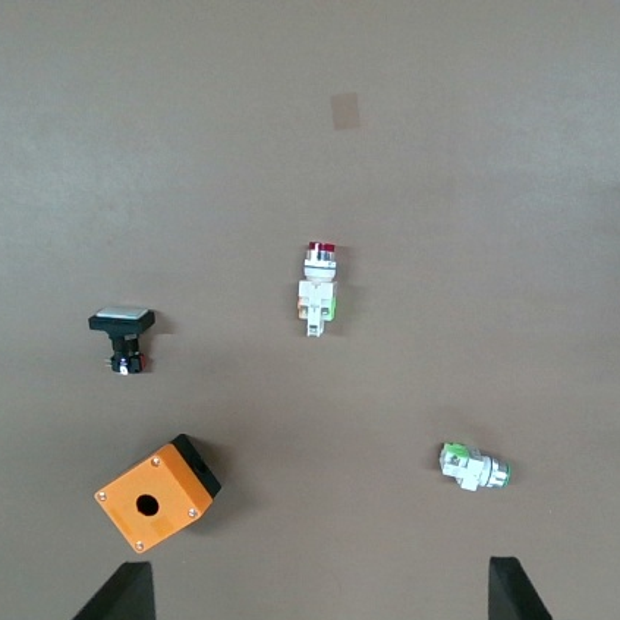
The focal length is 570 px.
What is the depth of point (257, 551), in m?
0.596
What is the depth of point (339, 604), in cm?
60.3
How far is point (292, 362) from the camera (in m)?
0.552
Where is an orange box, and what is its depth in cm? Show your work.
Location: (169, 490)
Opposite edges: (116, 526), (205, 465)
Apparent size = √((205 − 116)² + (526 − 465)²) = 108 px
Real size ≈ 9.7 cm
Distance from the camera = focal length × real size / apparent size = 570 × 9.7 / 108 = 51.2 cm
